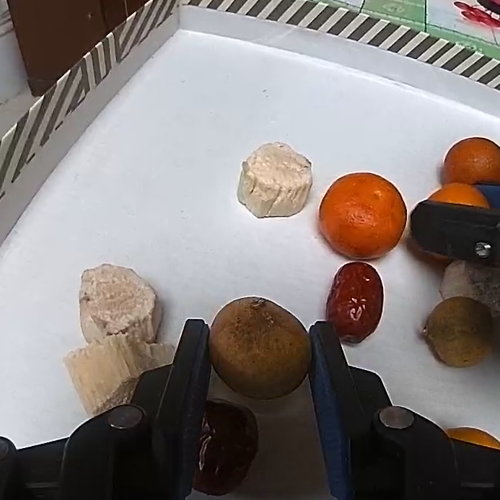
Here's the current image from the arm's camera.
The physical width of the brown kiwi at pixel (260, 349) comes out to 2.5 centimeters.
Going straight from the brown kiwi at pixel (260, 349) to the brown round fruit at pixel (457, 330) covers 6.9 centimeters.
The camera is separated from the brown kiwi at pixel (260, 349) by 10.4 centimeters.
